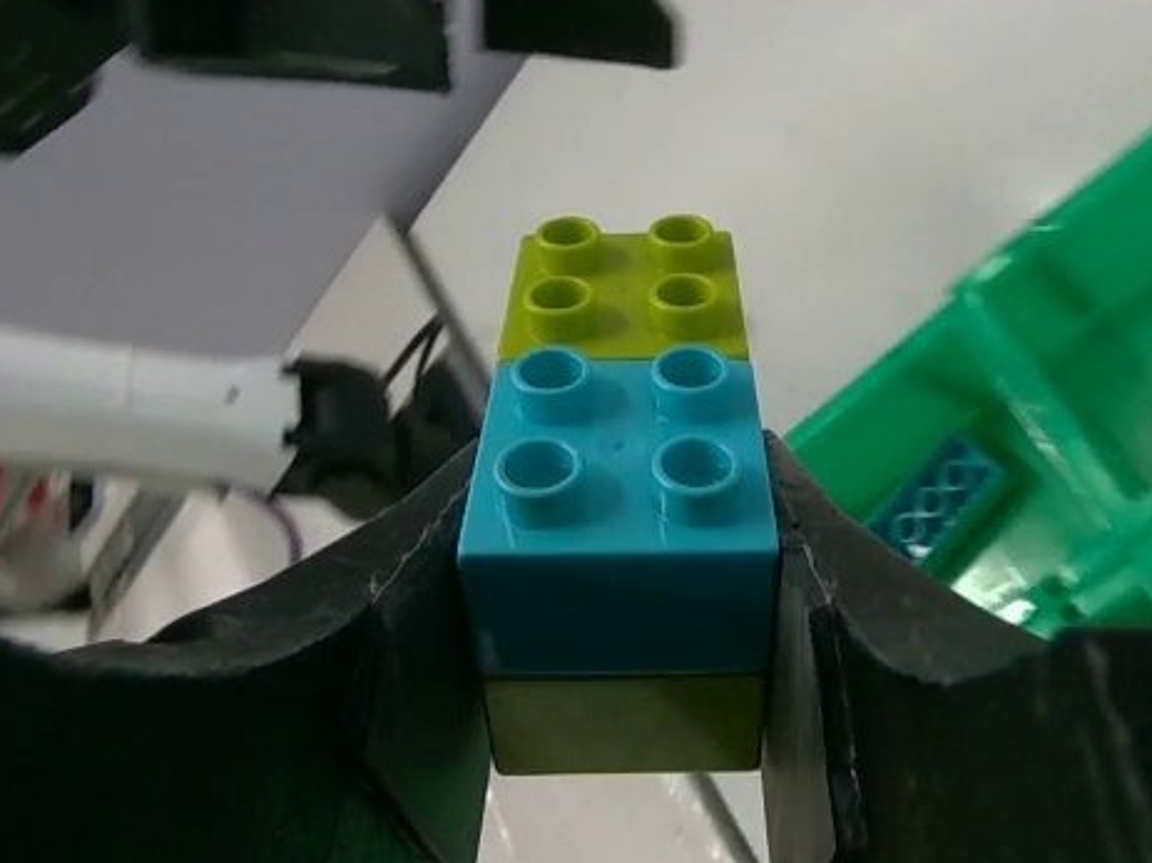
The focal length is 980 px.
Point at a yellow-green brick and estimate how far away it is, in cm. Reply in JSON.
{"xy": [618, 297], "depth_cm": 12.6}
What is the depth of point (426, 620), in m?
0.088
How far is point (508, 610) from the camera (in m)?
0.097
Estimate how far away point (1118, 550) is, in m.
0.324
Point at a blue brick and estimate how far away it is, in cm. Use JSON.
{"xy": [618, 528], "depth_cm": 9.4}
